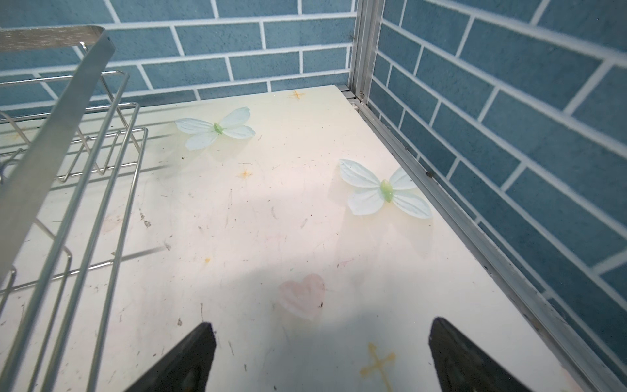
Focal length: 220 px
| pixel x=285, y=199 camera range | 23 centimetres |
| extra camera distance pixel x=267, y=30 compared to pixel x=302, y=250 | 16 centimetres |
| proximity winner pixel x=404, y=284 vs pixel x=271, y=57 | pixel x=404, y=284 |
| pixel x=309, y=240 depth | 20 centimetres |
